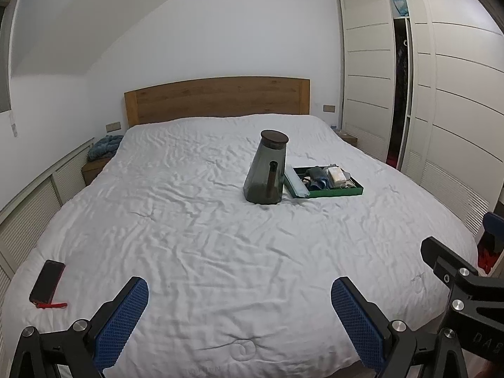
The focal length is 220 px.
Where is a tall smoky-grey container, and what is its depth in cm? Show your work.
Pixel: (264, 179)
Endpoints: (261, 204), (269, 130)
Apparent span = √((269 - 261)² + (204 - 130)²) = 74 px
True span ≈ 22.6 cm
Distance from the camera = focal length × true span / apparent span = 220 × 22.6 / 74 = 67.2 cm
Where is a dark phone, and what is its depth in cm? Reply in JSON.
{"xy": [51, 271], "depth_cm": 40.6}
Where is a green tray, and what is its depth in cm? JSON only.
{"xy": [302, 171], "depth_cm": 82.3}
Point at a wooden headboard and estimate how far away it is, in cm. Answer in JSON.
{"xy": [229, 96], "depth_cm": 167.3}
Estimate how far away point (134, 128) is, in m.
1.466
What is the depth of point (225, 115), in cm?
175.7
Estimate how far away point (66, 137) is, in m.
1.203
